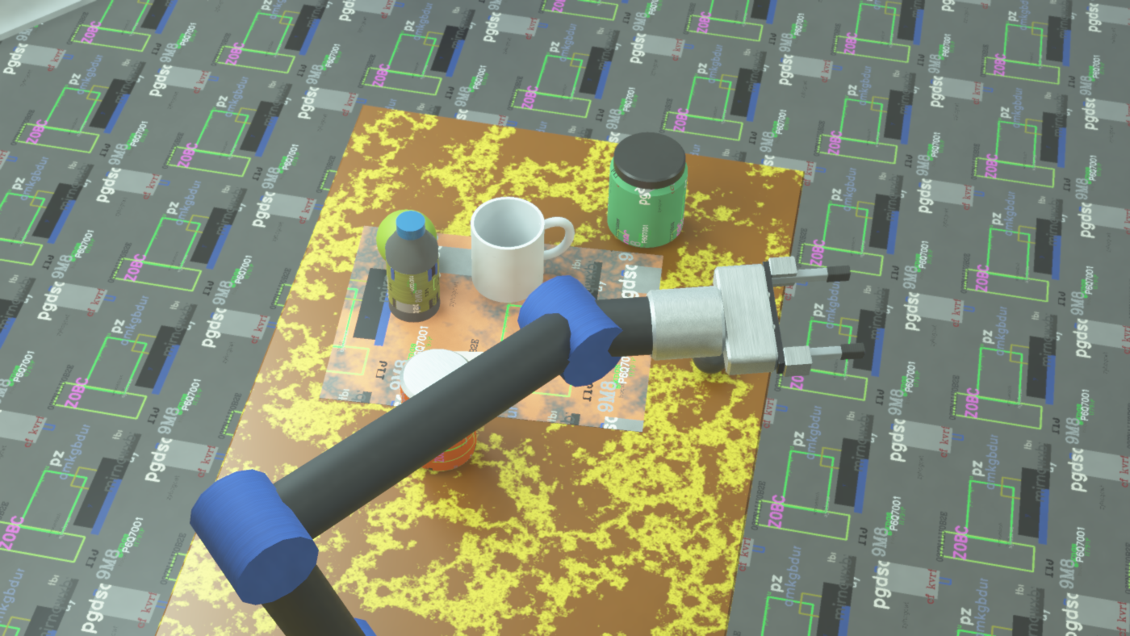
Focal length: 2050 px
From where this photo was taken, how far away is the surface at (465, 448)? Tell me briefly.
About 2.04 metres.
Is the mug @ (512, 248) in excess of 4.8 metres from the lens? Reply YES or NO.
NO
Work out how far the surface at (577, 407) is from the jar @ (647, 190). Tell me briefly.
~0.26 metres
Quick one: depth of the jar @ (647, 190)? Tell me briefly.
I'd say 2.20 metres.
How far are the mug @ (512, 248) and the bottle @ (412, 269) from each other? Tell me briefly.
Straight line: 0.11 metres.
